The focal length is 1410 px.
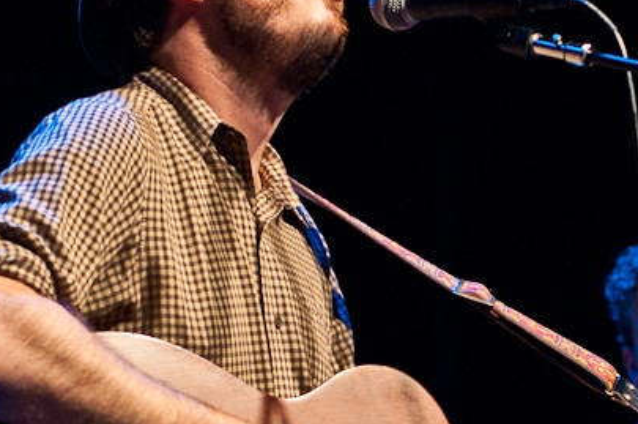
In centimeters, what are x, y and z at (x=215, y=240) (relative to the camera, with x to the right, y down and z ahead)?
(-18, 5, 244)

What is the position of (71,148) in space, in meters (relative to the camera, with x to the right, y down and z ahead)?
(-0.38, -0.10, 2.26)

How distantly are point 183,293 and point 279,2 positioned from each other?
2.26ft

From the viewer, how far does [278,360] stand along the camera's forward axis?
8.00 feet

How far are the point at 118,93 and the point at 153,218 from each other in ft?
1.00

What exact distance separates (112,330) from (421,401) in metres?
0.59

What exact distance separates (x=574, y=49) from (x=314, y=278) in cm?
68

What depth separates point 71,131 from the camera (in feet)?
7.59

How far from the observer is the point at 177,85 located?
267 cm

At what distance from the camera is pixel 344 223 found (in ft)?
10.2

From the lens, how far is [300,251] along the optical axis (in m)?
2.68

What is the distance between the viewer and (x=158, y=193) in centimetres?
237

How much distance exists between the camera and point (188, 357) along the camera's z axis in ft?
7.37

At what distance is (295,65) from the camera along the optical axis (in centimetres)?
275

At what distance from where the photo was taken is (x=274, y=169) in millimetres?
2747

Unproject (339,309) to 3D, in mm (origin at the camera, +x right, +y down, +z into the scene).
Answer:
(41, 195, 2823)

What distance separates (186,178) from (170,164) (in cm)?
4
